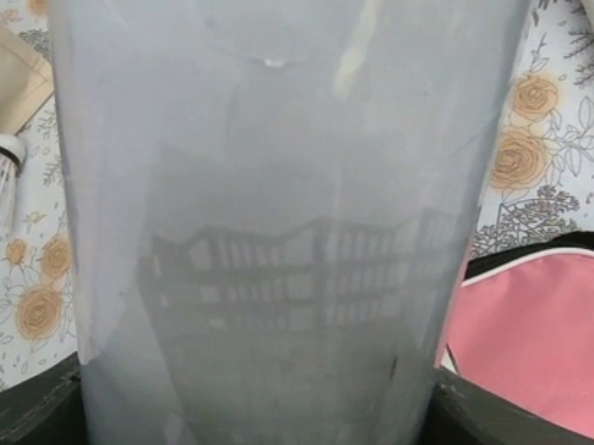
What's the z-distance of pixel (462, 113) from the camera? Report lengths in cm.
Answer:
6.8 cm, roughly.
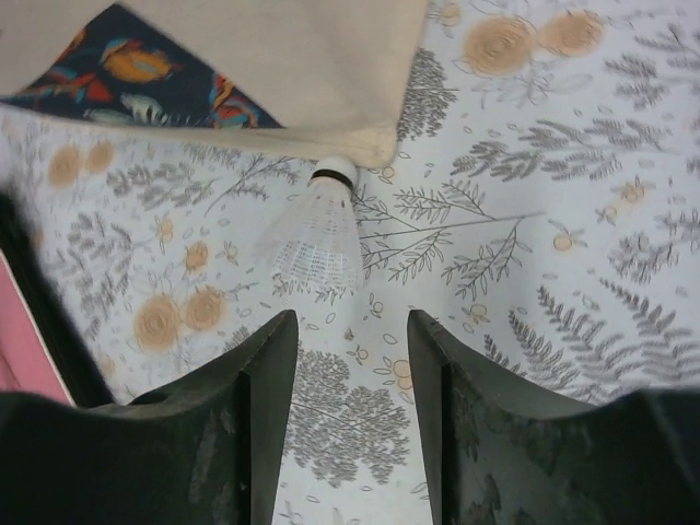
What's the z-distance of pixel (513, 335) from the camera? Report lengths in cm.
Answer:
22.3 cm, roughly.
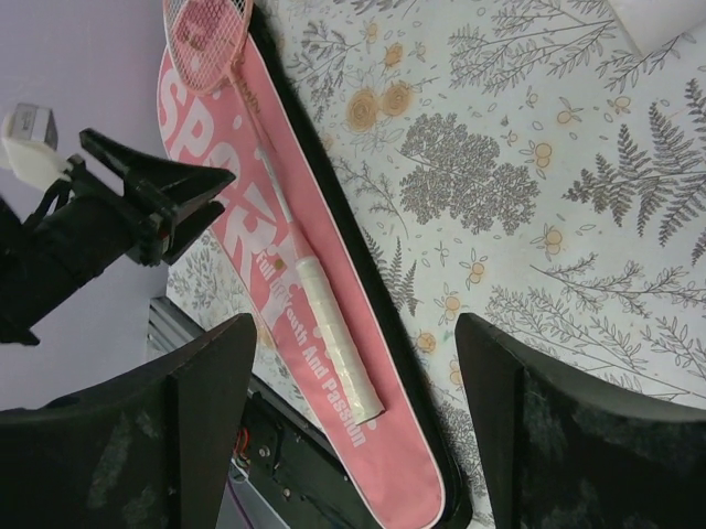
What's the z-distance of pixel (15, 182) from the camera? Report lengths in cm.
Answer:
57.7 cm, roughly.
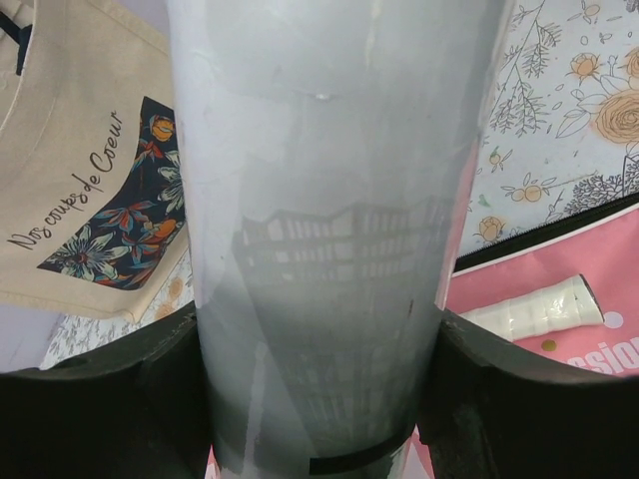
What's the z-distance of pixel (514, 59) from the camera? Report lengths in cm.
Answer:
32.1 cm, roughly.
